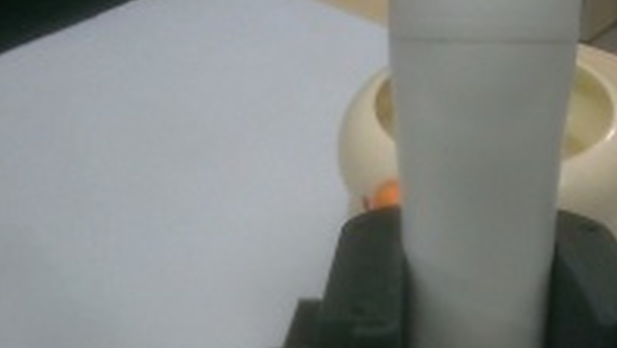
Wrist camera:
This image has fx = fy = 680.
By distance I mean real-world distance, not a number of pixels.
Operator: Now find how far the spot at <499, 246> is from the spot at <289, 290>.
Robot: 22.5 centimeters
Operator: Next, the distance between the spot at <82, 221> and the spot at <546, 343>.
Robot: 30.3 centimeters
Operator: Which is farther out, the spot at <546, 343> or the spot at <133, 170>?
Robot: the spot at <133, 170>
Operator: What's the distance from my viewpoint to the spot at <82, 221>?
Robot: 35.5 centimeters
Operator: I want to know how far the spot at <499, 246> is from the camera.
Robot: 8.2 centimeters
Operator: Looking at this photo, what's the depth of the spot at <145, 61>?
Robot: 48.0 centimeters
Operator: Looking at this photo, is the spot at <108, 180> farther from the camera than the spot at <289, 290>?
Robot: yes
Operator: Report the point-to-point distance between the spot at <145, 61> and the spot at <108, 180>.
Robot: 12.7 centimeters
